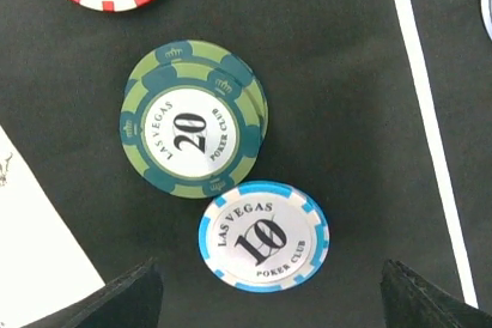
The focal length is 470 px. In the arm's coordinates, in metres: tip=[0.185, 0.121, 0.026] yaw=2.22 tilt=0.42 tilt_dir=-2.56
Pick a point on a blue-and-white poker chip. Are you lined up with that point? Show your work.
Blue-and-white poker chip: pixel (265, 236)
Where the gripper would land: (270, 259)
Gap right in the image ≈ -0.002 m
Gap up in the image ≈ 0.009 m
Image right, in the arm's axes = (cos(yaw), sin(yaw)) = (cos(2.22), sin(2.22)) = (-0.605, 0.797)
Image up, in the arm's axes = (-sin(yaw), cos(yaw)) = (-0.797, -0.605)
Move = gap right · image right + gap up · image up = -0.002 · (-0.605, 0.797) + 0.009 · (-0.797, -0.605) = (-0.006, -0.007) m
Target = tip + move = (0.185, 0.121) + (-0.006, -0.007) = (0.179, 0.114) m
Distance to move = √((-0.006)² + (-0.007)²) = 0.009 m
Lined up (within 0.02 m)? 0.009 < 0.02, so yes
